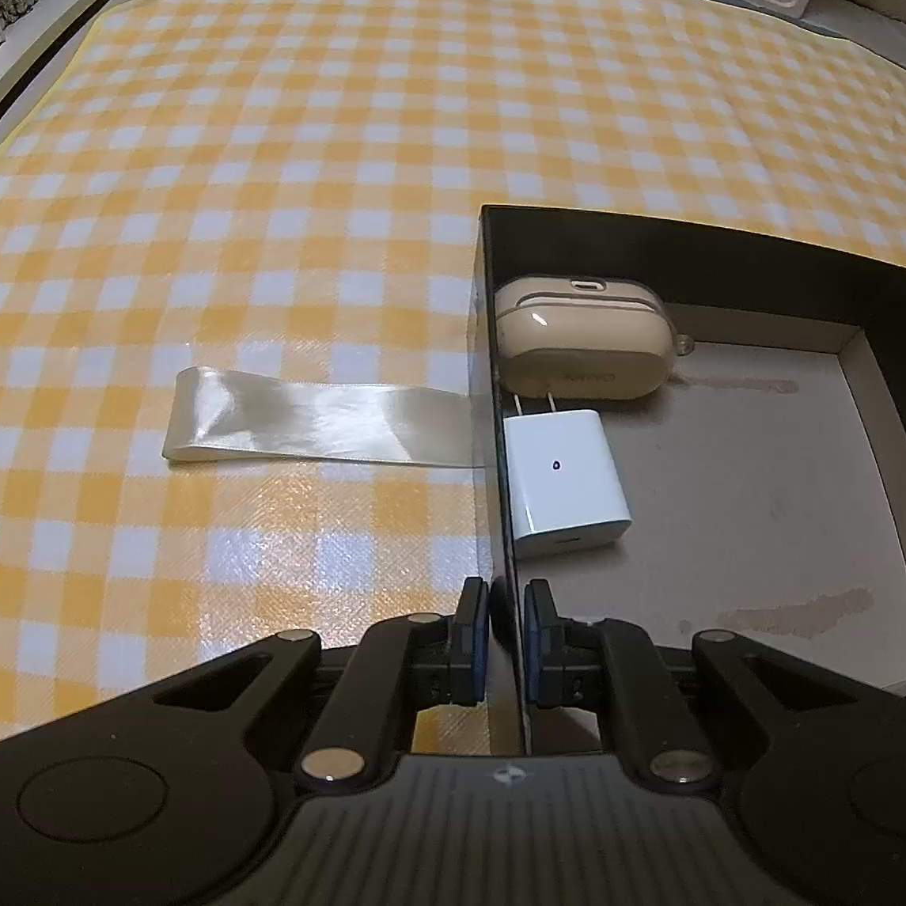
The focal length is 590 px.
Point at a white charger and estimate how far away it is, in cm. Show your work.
Location: (565, 487)
Endpoints: (558, 412), (574, 550)
Apparent span = √((574 - 558)² + (550 - 412)²) = 139 px
Physical span ≈ 4.7 cm
Depth = focal length · physical span / apparent span = 590 · 4.7 / 139 = 19.9 cm
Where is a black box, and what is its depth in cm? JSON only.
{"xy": [881, 280], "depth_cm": 22.9}
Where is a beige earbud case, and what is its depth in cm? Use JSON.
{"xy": [581, 343], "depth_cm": 20.6}
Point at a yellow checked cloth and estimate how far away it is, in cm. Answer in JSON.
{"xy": [272, 138], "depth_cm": 27.9}
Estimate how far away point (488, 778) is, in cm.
5.7
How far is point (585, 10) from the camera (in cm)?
40.4
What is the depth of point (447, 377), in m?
0.232
